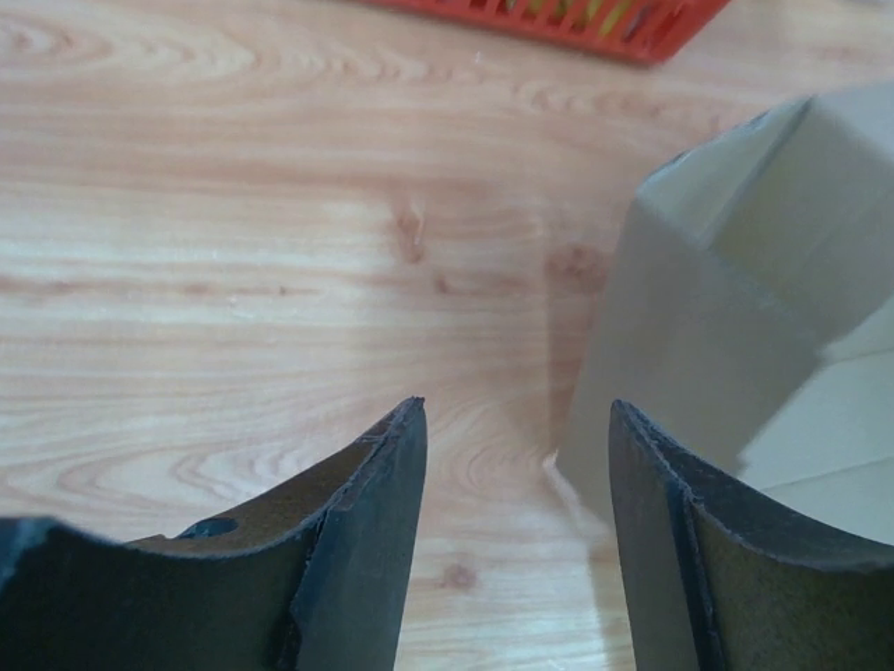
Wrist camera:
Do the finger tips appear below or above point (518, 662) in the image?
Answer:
above
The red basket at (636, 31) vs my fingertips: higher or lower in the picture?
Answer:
higher
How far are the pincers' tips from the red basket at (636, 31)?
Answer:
roughly 27.6 centimeters
